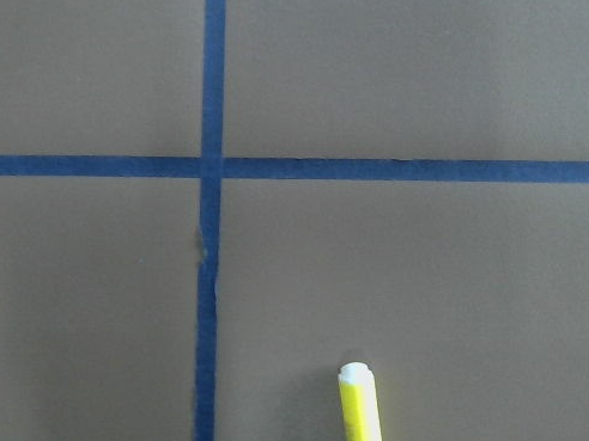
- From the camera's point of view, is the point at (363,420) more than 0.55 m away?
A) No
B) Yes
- A
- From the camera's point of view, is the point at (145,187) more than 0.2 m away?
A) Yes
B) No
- A
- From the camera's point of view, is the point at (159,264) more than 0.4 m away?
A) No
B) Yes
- A
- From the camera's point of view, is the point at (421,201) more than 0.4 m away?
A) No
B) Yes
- A
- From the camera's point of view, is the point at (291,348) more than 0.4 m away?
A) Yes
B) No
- B
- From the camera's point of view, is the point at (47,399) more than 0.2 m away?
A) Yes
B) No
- A
